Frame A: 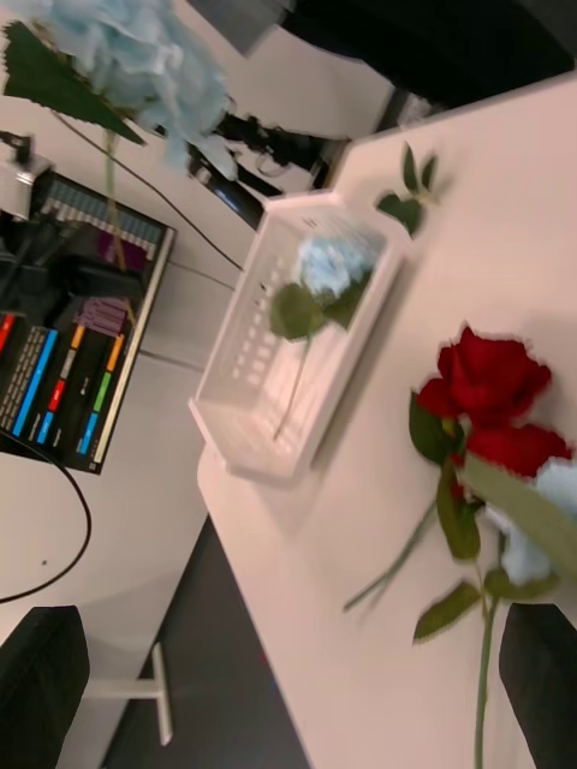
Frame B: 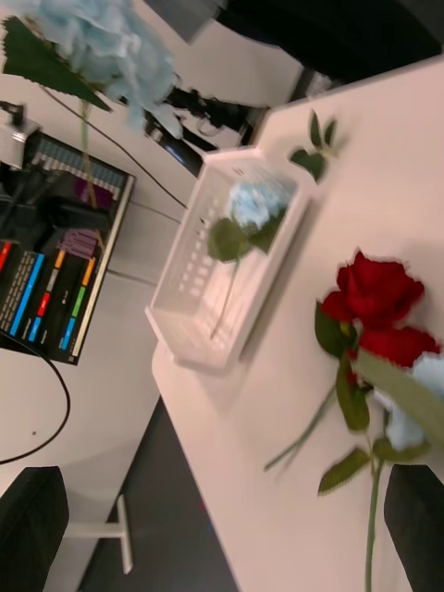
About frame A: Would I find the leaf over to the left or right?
right
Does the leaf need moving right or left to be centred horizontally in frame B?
left
